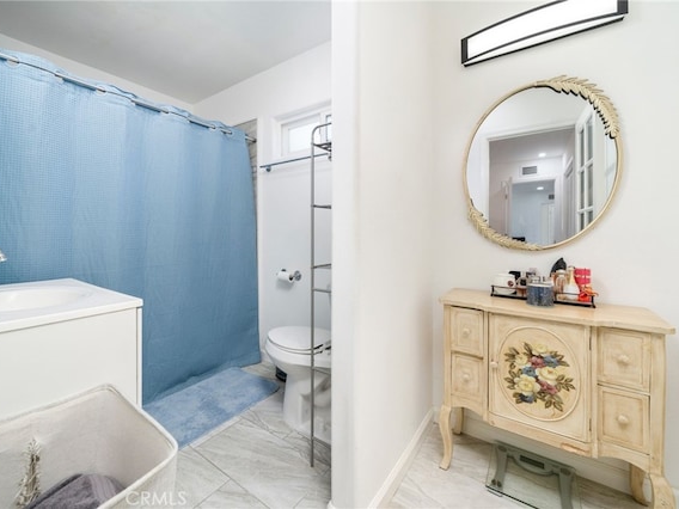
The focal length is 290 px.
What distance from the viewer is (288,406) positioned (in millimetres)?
1683

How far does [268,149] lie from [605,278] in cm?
229

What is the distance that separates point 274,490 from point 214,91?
301cm

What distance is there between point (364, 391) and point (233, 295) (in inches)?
66.4

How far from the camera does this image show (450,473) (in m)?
1.36

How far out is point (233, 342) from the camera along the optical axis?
2.40 meters

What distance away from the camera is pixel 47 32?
71.3 inches

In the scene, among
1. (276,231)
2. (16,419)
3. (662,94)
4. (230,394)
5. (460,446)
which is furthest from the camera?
(276,231)

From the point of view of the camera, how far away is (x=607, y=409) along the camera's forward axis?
1.09 m

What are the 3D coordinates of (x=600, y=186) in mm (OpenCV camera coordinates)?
(1133, -295, 1326)

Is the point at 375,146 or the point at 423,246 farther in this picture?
the point at 423,246

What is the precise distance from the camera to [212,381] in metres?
2.14

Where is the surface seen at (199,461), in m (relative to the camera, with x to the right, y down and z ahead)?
(-0.69, 1.00, 1.37)

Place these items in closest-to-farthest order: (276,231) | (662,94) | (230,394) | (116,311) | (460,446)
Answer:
(116,311) < (662,94) < (460,446) < (230,394) < (276,231)

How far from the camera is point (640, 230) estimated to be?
1.26m

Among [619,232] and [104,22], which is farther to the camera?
[104,22]

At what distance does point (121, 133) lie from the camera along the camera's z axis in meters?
1.74

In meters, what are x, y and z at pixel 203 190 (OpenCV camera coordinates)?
(-1.06, -0.50, 2.20)

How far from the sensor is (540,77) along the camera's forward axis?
4.72 ft

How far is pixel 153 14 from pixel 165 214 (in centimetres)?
121

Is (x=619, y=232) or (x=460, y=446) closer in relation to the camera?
(x=619, y=232)

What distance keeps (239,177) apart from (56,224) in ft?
4.06

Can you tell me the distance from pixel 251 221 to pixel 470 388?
2.01 meters
